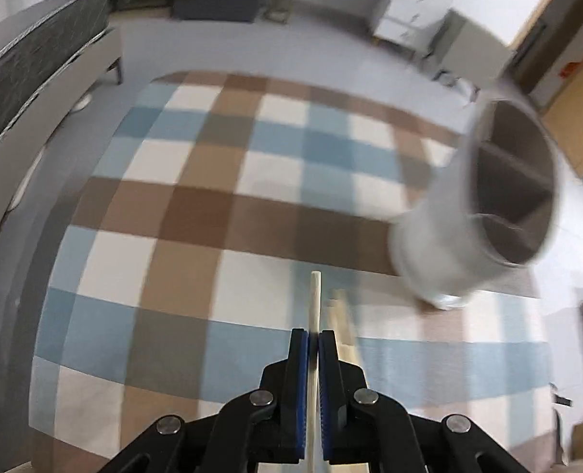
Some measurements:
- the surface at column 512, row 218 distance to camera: 21.7 cm
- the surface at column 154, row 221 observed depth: 25.8 cm
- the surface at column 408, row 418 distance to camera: 5.9 cm
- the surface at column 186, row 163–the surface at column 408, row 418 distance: 30.6 cm
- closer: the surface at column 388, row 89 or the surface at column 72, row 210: the surface at column 72, row 210
